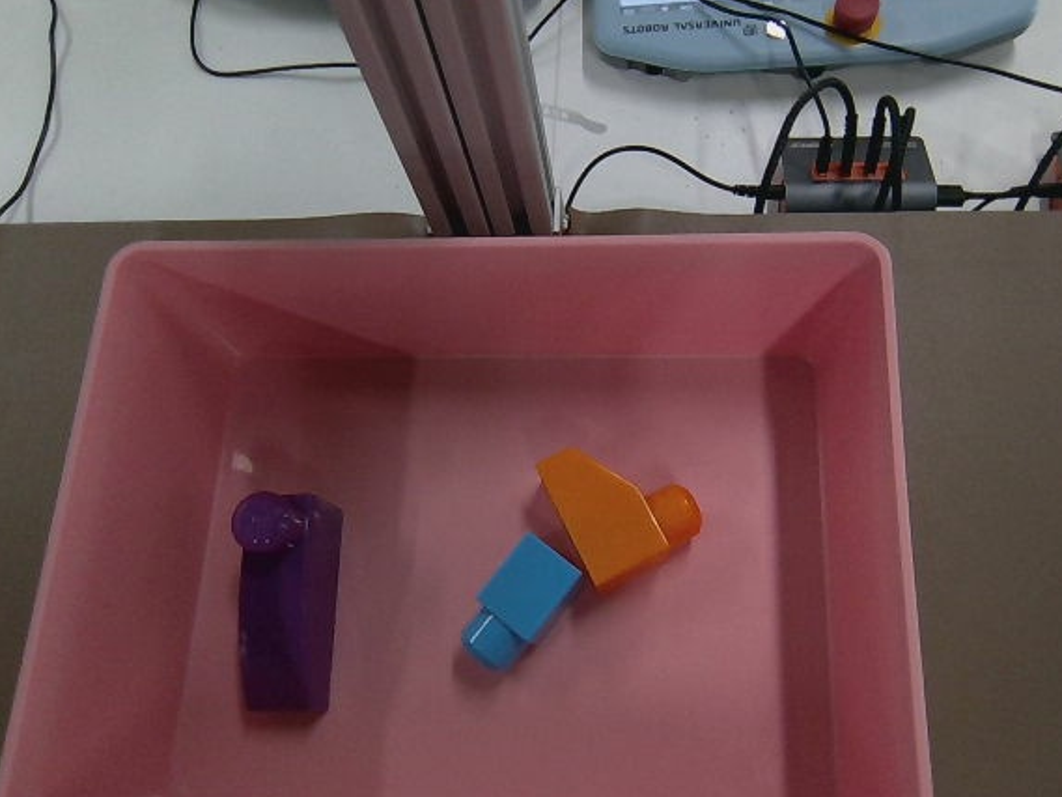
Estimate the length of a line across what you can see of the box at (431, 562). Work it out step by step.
Real span: about 32.0 cm
Opposite edges: (46, 565), (910, 560)
Span in the image = sqrt((910 - 46)^2 + (565 - 560)^2) = 864 px
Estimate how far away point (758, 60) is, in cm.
58.4
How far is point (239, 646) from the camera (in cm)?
38.0
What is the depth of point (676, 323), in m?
0.407
